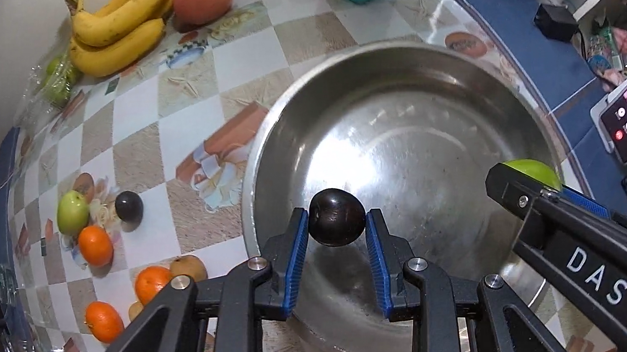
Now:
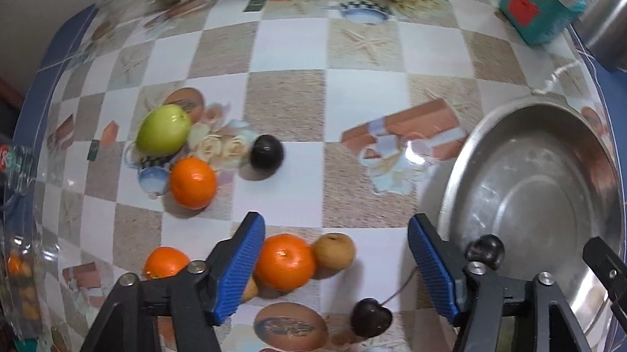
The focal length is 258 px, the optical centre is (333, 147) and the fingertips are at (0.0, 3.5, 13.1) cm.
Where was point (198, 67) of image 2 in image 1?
[85, 154]
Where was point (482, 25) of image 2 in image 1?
[300, 10]
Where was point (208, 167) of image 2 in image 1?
[104, 231]
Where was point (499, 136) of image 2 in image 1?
[310, 110]
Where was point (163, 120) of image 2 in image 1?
[66, 204]
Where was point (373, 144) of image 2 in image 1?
[199, 169]
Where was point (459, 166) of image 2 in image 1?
[253, 160]
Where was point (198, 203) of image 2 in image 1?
[100, 260]
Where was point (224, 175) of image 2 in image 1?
[115, 234]
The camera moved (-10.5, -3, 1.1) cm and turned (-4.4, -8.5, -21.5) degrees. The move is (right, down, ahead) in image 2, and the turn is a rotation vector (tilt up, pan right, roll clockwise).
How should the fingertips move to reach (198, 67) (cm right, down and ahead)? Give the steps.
In image 1: (85, 154)
Lens distortion: too large to triangulate
Depth by eye ≈ 21.5 cm
Right of the camera ≈ -13.1 cm
Down from the camera ≈ -7.7 cm
From the fingertips = (right, down, depth) - fingertips = (-13.1, -7.7, 21.5) - (0.0, 3.5, 13.1) = (-13.1, -11.2, 8.4) cm
Is that point where the fingertips would close? no
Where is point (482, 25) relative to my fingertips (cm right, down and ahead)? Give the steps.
In image 1: (300, 10)
Lens distortion: too large to triangulate
Depth by eye ≈ 22.7 cm
Right of the camera ≈ 16.5 cm
Down from the camera ≈ -13.5 cm
From the fingertips = (right, down, depth) - fingertips = (16.5, -13.5, 22.7) - (0.0, 3.5, 13.1) = (16.5, -17.0, 9.6) cm
Is that point where the fingertips would close? no
